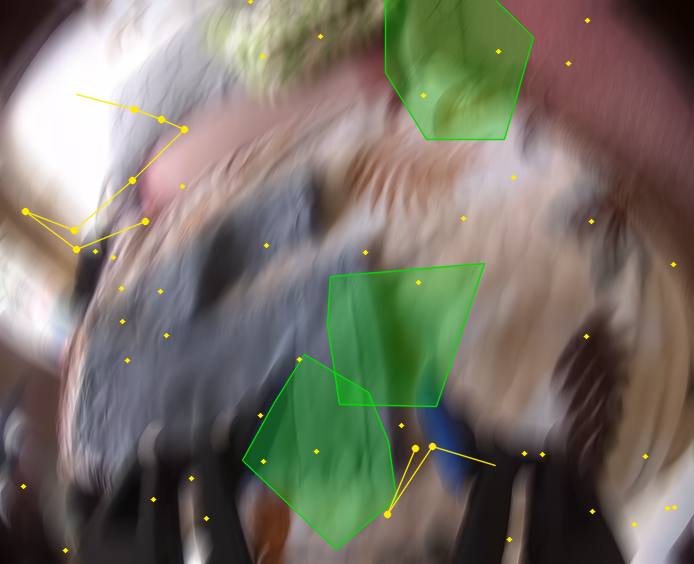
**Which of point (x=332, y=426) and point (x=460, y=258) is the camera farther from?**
point (x=460, y=258)

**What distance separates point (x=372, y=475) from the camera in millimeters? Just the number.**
132

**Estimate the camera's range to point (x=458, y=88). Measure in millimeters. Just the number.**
319

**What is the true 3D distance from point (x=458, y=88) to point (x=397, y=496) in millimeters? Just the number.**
549

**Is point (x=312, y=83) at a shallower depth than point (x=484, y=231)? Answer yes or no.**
No.

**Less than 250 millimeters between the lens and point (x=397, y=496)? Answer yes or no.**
Yes.

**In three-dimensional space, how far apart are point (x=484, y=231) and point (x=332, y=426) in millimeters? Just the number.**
180

